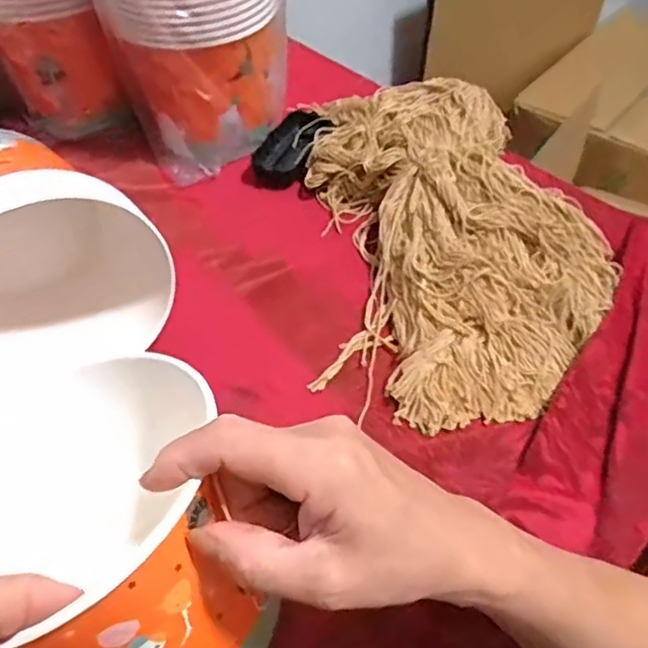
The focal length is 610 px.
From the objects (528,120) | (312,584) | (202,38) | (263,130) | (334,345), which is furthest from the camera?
(528,120)

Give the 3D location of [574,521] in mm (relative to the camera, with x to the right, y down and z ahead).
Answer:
(169, 134, 399)

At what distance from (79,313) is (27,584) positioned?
1.252ft

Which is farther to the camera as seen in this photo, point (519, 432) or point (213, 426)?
point (519, 432)

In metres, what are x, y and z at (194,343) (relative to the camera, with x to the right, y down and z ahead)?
(-0.107, 0.017, 0.510)

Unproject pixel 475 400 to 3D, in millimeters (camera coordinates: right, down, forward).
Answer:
(116, 59, 458)

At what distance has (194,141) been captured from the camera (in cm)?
67.4

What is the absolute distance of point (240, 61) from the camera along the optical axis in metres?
0.624

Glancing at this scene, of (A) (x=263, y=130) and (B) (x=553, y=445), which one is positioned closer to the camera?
(B) (x=553, y=445)

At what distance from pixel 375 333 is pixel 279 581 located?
304 millimetres

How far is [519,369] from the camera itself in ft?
1.530

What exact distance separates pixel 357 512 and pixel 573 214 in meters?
0.404

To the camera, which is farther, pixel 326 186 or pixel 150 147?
pixel 150 147

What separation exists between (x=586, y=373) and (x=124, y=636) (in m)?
0.371

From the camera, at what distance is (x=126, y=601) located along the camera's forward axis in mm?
229

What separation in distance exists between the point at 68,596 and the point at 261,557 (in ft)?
0.226

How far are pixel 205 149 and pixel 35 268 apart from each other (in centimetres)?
23.3

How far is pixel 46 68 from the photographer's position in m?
0.664

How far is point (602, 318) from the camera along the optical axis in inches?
18.97

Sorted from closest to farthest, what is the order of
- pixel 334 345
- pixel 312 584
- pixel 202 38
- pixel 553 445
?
1. pixel 312 584
2. pixel 553 445
3. pixel 334 345
4. pixel 202 38

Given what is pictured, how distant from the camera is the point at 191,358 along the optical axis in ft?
1.640

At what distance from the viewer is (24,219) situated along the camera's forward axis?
0.523 m

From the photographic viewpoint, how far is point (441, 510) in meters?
0.252
